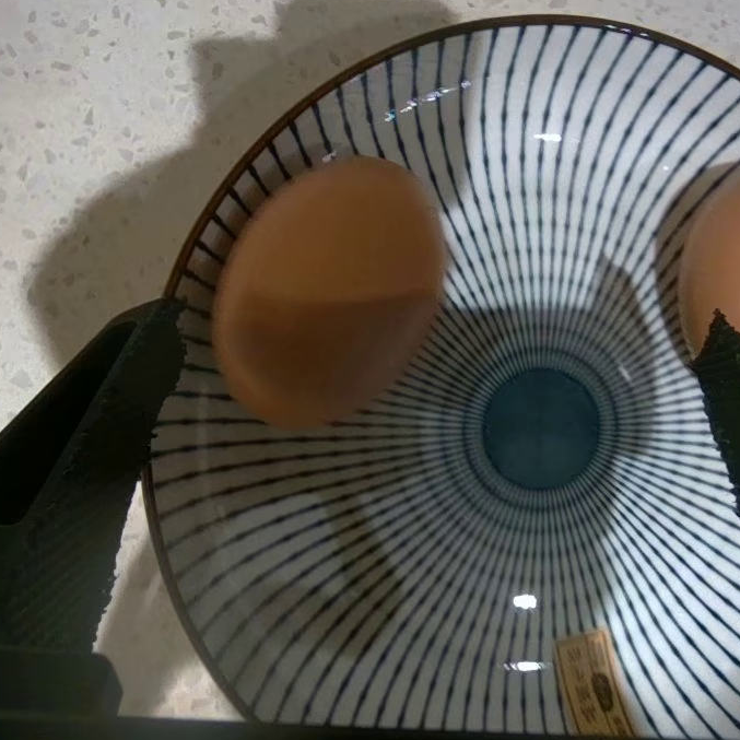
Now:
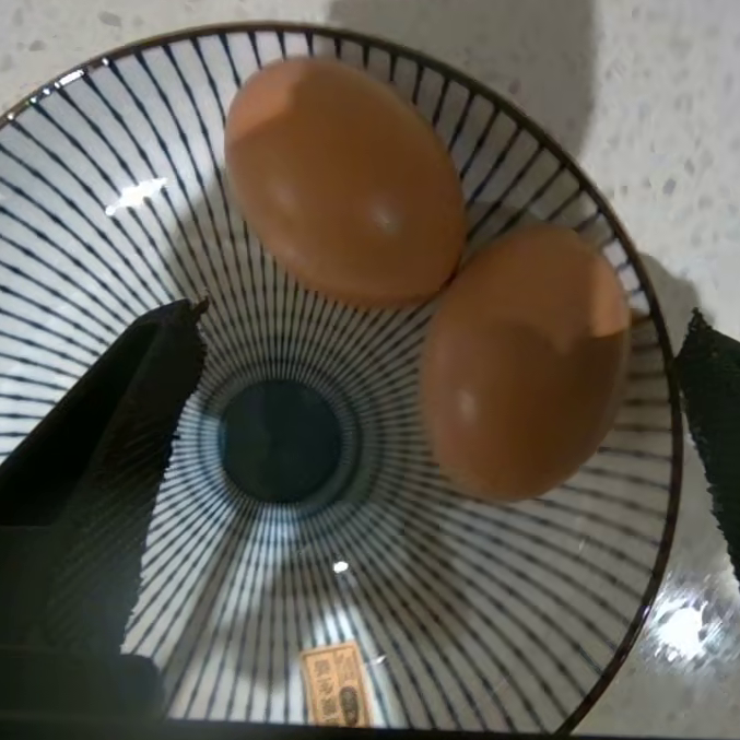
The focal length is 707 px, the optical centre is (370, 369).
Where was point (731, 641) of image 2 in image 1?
out of view
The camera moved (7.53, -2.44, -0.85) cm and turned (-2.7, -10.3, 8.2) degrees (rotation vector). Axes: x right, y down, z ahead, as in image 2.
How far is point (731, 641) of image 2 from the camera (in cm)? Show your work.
Match in image 1: out of view, so can't triangulate
Depth: about 17.2 cm
